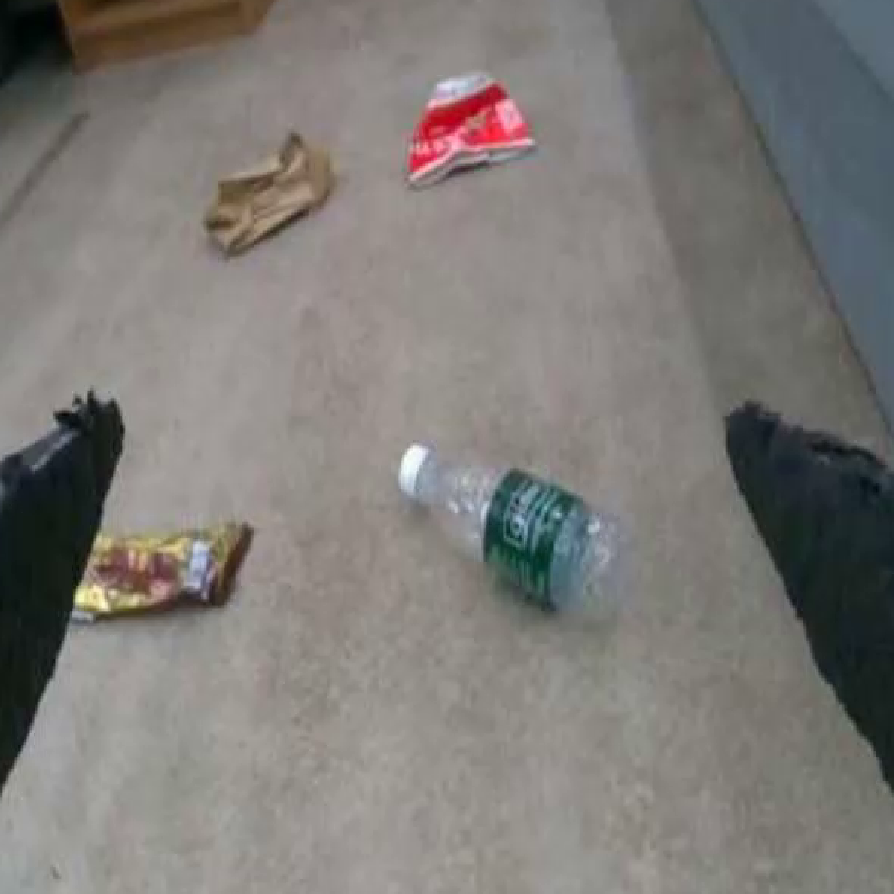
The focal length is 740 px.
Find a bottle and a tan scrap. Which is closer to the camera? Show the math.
Bottle: at (524, 539), depth ≈ 51.0 cm
Tan scrap: at (268, 192), depth ≈ 95.5 cm
Comparison: 51.0 < 95.5
Closer to the camera: bottle
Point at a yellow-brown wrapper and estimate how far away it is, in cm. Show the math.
Pixel: (159, 567)
Edge pixels: (159, 533), (166, 609)
Size in the image = √((166 - 159)² + (609 - 533)²) = 76 px
True size ≈ 6.5 cm
Depth = focal length · true size / size in the image = 740 · 6.5 / 76 = 63.3 cm
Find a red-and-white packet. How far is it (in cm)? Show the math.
Pixel: (469, 128)
Edge pixels: (410, 139), (518, 107)
Size in the image = √((518 - 410)² + (139 - 107)²) = 113 px
True size ≈ 14.8 cm
Depth = focal length · true size / size in the image = 740 · 14.8 / 113 = 96.9 cm
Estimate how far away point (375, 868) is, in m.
0.449
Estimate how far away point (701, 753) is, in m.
0.453
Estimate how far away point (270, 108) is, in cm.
122.9
